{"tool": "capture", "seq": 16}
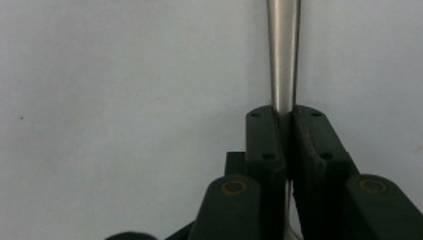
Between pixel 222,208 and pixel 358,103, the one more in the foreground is pixel 222,208.
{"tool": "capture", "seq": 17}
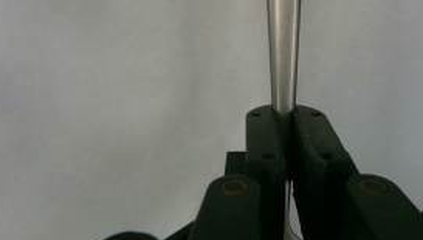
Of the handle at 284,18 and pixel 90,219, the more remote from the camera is pixel 90,219.
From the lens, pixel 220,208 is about 2.4 inches away.
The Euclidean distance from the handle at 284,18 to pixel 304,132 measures 1.2 inches.
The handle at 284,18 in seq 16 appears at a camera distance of 3.7 inches.
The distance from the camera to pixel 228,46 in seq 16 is 4.2 inches.
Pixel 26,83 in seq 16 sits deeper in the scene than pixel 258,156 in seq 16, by 1.7 inches.
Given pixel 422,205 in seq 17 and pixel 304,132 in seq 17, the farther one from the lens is pixel 422,205 in seq 17.
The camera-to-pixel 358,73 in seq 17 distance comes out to 5.6 inches.
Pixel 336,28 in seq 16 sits 4.0 inches from the camera.
